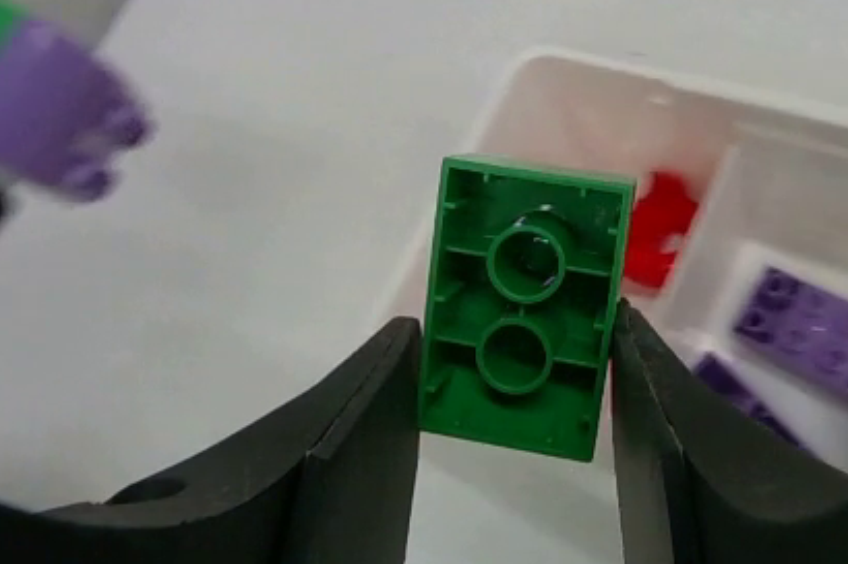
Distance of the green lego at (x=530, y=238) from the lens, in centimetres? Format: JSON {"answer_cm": 14.0}
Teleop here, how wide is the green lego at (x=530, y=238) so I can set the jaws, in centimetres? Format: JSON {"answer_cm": 3.1}
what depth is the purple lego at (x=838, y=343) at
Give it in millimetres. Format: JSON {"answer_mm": 296}
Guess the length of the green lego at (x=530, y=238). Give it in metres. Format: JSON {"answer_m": 0.046}
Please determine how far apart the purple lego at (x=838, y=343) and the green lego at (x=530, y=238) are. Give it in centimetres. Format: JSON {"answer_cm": 19.5}
